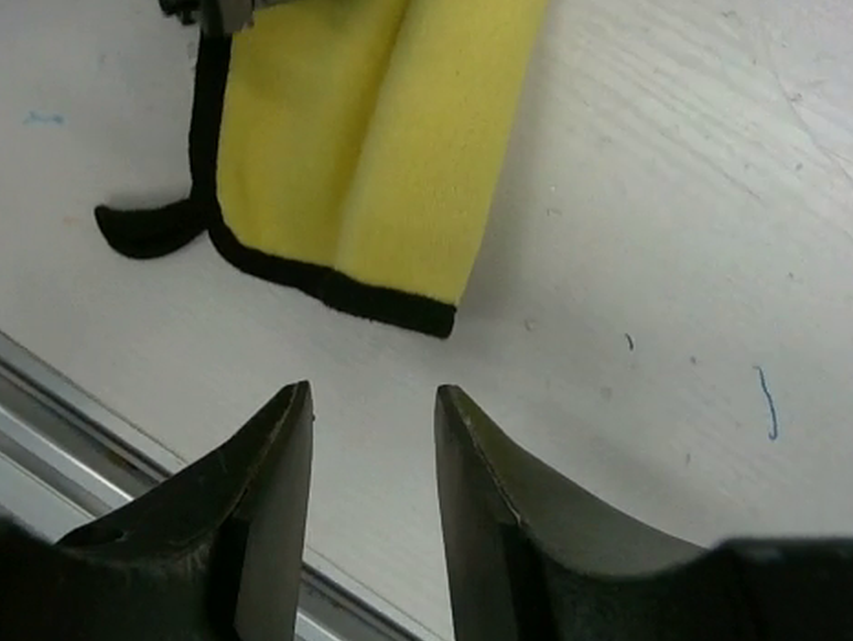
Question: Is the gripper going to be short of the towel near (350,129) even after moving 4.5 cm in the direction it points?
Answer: Yes

